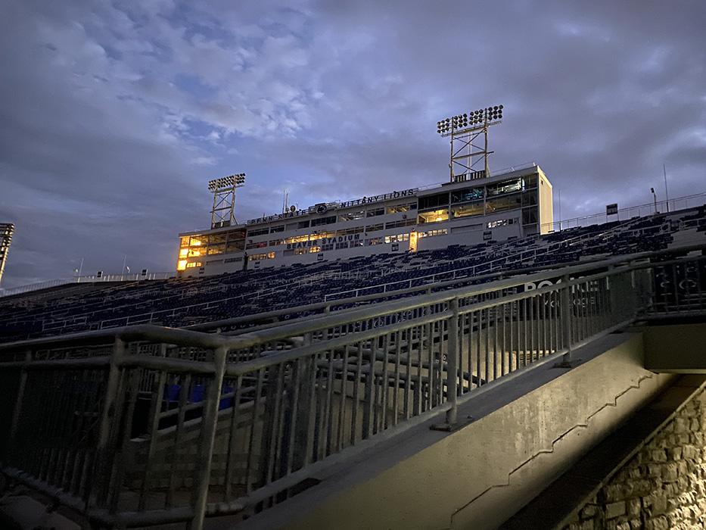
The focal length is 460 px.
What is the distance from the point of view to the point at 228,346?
2.15 meters

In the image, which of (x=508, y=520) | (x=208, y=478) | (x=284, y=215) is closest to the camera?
(x=208, y=478)

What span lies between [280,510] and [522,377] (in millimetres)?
2707

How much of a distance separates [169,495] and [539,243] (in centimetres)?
3066

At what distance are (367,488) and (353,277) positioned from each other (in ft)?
100

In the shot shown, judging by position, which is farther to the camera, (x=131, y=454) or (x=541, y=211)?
(x=541, y=211)

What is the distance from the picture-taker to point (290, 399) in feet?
8.61

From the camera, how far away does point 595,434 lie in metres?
4.48

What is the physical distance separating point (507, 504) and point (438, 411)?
0.98 metres

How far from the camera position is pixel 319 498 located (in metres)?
2.45

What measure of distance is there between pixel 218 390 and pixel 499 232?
137 ft

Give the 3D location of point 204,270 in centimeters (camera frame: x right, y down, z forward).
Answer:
(-2204, 84, 6781)

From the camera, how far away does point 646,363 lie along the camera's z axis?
18.3 ft

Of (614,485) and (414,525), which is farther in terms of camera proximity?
(614,485)

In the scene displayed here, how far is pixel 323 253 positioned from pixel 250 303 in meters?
26.9

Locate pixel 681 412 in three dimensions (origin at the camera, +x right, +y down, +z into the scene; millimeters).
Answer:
(3960, 1775, 5504)

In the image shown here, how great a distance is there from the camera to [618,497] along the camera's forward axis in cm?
431

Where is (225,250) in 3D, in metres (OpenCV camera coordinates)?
(-19.67, -2.28, 70.62)

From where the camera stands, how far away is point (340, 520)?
2.48 meters

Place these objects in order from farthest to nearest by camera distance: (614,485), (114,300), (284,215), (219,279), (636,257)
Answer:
(284,215), (219,279), (114,300), (636,257), (614,485)

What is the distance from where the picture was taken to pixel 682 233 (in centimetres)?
2145

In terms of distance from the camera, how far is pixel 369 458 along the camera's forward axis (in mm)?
2906

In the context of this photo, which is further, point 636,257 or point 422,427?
point 636,257
